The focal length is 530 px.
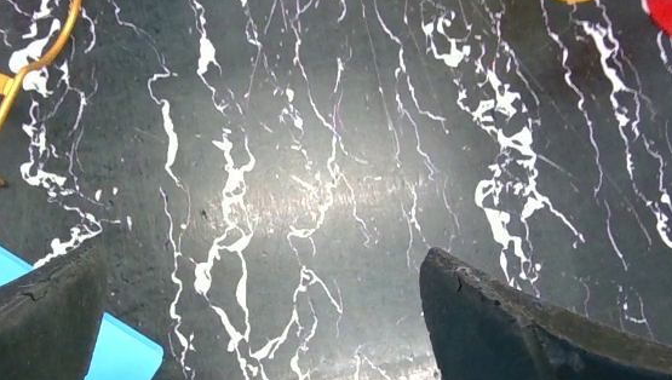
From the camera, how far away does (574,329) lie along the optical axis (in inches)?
3.63

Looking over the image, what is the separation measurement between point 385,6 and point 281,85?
107mm

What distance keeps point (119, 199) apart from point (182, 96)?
87 millimetres

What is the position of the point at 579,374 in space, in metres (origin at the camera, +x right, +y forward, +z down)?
(0.034, 0.077, 0.026)

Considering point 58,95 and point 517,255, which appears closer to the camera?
point 58,95

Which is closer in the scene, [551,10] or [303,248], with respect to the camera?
[303,248]

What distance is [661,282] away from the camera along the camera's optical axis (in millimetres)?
426

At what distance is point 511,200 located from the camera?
0.411 m

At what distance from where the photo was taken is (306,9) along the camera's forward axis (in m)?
0.403

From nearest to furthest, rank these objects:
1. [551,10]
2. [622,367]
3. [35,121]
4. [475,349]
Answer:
[622,367] < [475,349] < [35,121] < [551,10]

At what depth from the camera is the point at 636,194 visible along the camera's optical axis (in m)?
0.436

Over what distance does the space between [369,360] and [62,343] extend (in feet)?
0.927

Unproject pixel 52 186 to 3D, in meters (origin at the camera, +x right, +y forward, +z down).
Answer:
(-0.194, 0.338, -0.002)

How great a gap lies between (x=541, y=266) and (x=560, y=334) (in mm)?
341

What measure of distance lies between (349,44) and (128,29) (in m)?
0.165

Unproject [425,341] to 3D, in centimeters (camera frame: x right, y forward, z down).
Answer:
(6.2, 37.7, 10.7)

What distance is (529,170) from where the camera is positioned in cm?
41.9

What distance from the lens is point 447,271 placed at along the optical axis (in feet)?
0.431

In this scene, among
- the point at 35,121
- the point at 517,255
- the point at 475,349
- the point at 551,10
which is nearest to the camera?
the point at 475,349

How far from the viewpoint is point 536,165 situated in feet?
1.383

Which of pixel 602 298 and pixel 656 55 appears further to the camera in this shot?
pixel 656 55

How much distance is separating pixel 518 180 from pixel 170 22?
28.8 centimetres

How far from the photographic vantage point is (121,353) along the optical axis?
1.068ft
